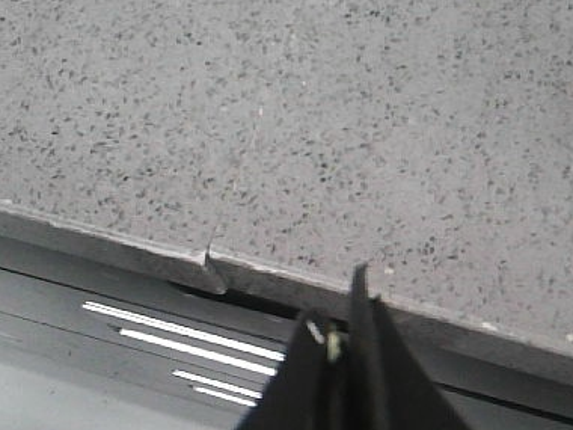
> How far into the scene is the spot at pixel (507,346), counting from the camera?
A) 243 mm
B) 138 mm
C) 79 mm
A
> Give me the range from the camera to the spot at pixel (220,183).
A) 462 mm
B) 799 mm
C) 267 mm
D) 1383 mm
C
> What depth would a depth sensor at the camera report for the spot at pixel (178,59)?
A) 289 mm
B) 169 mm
A
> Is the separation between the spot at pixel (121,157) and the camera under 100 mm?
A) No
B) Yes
A
